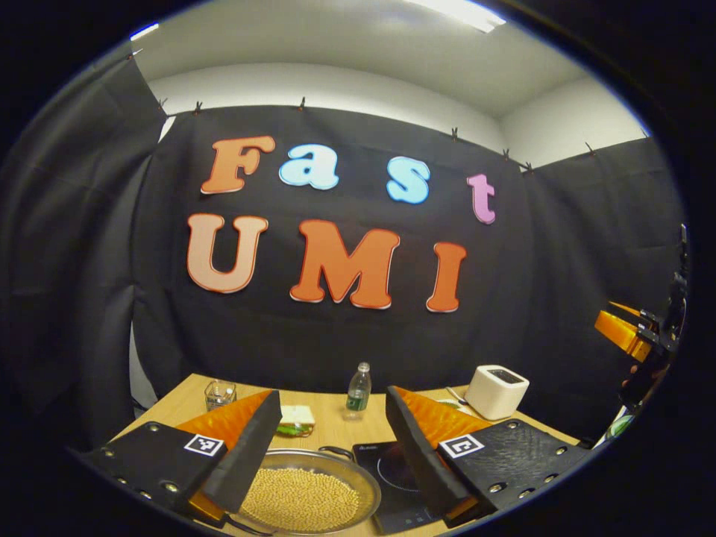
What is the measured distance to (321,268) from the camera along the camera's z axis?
728 mm

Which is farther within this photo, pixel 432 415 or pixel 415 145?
pixel 415 145

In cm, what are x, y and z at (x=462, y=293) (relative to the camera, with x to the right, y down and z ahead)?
(38.0, 10.1, 79.6)

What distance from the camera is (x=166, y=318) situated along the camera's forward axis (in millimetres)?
626

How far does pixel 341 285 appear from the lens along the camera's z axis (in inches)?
29.15

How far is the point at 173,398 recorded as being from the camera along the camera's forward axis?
37.4cm

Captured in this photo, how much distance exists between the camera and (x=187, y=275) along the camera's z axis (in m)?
0.632

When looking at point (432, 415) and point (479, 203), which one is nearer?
point (432, 415)

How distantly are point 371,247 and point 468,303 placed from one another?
435mm

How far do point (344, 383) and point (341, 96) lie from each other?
1.365 meters

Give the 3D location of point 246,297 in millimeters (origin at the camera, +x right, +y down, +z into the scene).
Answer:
(-347, 103, 675)

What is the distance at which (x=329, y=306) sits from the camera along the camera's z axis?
2.375 feet

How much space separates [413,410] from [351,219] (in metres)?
0.703

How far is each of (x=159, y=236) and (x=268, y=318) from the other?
20.76 inches

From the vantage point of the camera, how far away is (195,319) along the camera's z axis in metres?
0.638

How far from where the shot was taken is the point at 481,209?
82.9 cm

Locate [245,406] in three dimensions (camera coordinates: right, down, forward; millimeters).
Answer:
(-58, 86, 97)

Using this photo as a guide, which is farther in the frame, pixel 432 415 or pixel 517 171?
pixel 517 171

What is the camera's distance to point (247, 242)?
0.681 metres

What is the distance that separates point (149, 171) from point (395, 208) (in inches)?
37.86

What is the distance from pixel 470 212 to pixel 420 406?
88.3 centimetres
